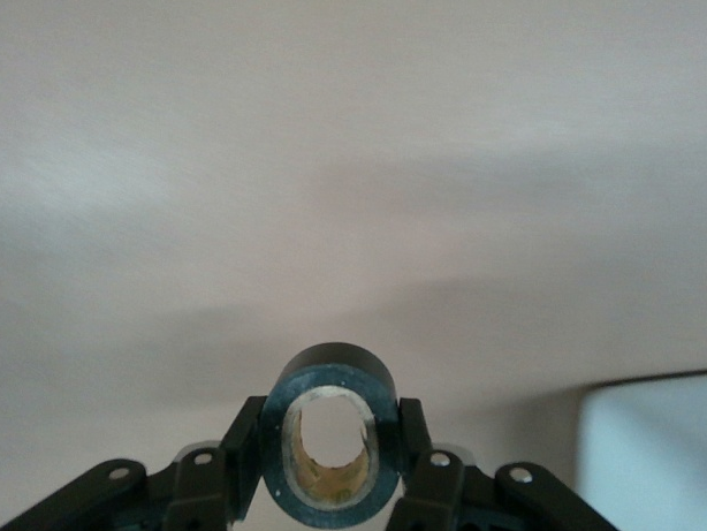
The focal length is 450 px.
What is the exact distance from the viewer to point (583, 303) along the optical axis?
264 mm

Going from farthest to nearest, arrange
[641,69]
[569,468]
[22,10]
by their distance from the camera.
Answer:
[569,468], [641,69], [22,10]

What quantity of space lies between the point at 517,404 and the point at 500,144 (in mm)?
157

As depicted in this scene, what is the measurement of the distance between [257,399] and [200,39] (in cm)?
17.7

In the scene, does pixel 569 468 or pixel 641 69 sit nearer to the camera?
pixel 641 69

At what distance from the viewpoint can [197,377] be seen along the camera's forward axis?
0.835 feet

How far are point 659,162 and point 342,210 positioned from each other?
0.184m

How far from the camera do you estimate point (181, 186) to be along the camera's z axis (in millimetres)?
235

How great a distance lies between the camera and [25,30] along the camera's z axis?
0.217 metres

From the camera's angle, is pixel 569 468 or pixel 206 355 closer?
pixel 206 355

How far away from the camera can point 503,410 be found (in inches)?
10.75

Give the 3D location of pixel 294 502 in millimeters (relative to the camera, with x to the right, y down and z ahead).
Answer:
(-19, 76, 140)

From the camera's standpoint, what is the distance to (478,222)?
250mm

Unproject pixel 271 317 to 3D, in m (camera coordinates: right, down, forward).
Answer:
(-0.046, 0.029, 0.251)

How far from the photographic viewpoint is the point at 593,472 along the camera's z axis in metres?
0.258

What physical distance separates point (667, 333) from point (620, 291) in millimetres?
45

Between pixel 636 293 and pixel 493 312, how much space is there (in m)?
0.090

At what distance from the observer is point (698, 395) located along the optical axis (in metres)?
0.252

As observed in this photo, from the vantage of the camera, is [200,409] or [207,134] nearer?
[207,134]

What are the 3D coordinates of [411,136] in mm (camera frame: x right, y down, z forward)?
(31, -69, 239)

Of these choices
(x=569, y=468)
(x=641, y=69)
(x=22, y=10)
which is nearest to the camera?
(x=22, y=10)

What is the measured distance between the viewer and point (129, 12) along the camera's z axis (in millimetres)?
218

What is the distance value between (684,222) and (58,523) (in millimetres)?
317
